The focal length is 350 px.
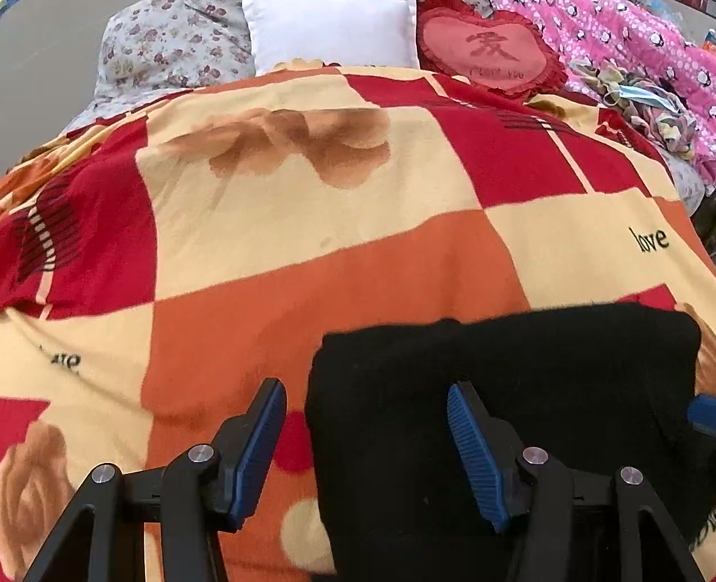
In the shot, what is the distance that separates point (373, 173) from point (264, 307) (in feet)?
0.422

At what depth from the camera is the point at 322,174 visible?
0.253 meters

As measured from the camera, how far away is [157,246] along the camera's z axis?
23.9 centimetres

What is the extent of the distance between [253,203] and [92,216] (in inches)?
6.07

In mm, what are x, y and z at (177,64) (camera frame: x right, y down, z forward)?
(-426, -537, 613)

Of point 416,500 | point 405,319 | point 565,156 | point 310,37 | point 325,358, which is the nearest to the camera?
point 416,500

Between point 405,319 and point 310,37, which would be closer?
point 405,319

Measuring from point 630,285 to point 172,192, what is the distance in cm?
37.9

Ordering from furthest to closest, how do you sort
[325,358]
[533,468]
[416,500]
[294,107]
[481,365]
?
[294,107]
[325,358]
[481,365]
[416,500]
[533,468]

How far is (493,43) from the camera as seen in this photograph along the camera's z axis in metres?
0.668

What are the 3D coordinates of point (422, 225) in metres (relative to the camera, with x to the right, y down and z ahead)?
(0.045, -0.046, 0.238)

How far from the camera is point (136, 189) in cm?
23.8

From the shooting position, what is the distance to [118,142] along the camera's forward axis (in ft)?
0.949

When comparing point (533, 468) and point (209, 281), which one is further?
point (209, 281)

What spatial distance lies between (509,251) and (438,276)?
61mm

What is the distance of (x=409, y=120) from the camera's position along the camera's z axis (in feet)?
0.874

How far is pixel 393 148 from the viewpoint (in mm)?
260

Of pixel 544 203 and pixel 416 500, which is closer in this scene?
pixel 416 500

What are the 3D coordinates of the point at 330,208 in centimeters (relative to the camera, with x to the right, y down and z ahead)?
(-2.0, -5.9, 24.6)

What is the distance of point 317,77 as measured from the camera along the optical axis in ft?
1.258

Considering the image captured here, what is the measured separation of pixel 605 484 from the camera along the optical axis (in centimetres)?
6.3

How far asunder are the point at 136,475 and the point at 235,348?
125mm

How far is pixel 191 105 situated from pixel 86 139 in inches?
10.02
